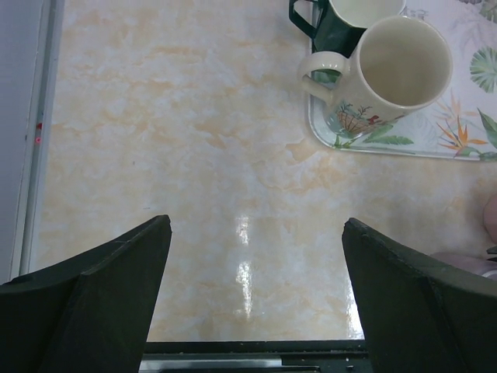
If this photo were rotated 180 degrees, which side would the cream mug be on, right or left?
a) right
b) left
b
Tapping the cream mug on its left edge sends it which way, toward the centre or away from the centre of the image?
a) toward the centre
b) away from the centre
b
